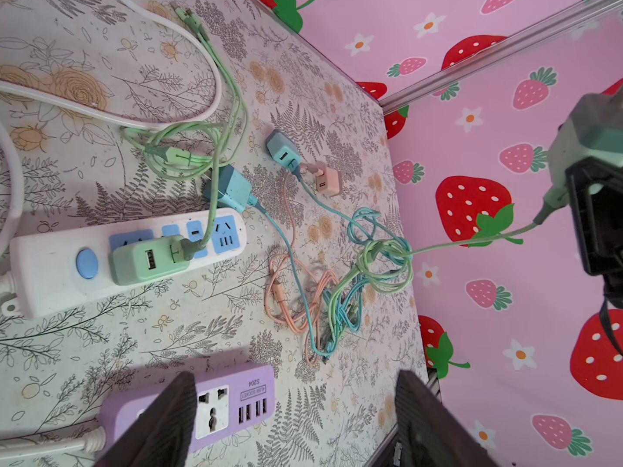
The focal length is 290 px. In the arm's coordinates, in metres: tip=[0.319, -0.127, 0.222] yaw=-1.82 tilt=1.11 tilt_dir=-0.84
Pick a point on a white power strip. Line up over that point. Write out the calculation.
White power strip: at (50, 262)
Where the gripper would land: (96, 356)
Gap right in the image ≈ -0.048 m
Gap up in the image ≈ 0.057 m
Image right, in the arm's axes = (cos(yaw), sin(yaw)) = (cos(-1.82), sin(-1.82)) = (-0.247, -0.969)
Image up, in the arm's axes = (-sin(yaw), cos(yaw)) = (0.969, -0.247)
Move = gap right × image right + gap up × image up = -0.048 × (-0.247, -0.969) + 0.057 × (0.969, -0.247) = (0.067, 0.032) m
Goal = tip + move = (0.319, -0.127) + (0.067, 0.032) = (0.386, -0.095) m
Length of the move = √(0.067² + 0.032²) = 0.074 m
Lined up before moving (within 0.02 m)? 0.074 ≥ 0.02, so no
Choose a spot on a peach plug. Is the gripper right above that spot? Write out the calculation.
Peach plug: at (329, 180)
Where the gripper would land: (96, 356)
Gap right in the image ≈ 0.276 m
Gap up in the image ≈ 0.240 m
Image right, in the arm's axes = (cos(yaw), sin(yaw)) = (cos(-1.82), sin(-1.82)) = (-0.247, -0.969)
Image up, in the arm's axes = (-sin(yaw), cos(yaw)) = (0.969, -0.247)
Move = gap right × image right + gap up × image up = 0.276 × (-0.247, -0.969) + 0.240 × (0.969, -0.247) = (0.164, -0.327) m
Goal = tip + move = (0.319, -0.127) + (0.164, -0.327) = (0.483, -0.454) m
Length of the move = √(0.164² + (-0.327)²) = 0.366 m
Lined up (within 0.02 m)? 0.366 ≥ 0.02, so no
